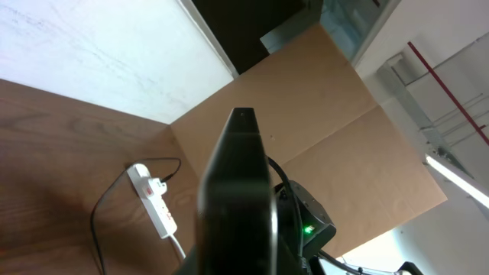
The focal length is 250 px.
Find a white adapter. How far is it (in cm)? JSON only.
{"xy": [150, 187], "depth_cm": 62.9}
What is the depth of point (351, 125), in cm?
96.4
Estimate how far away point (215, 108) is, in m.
1.080
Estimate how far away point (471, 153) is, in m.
3.004
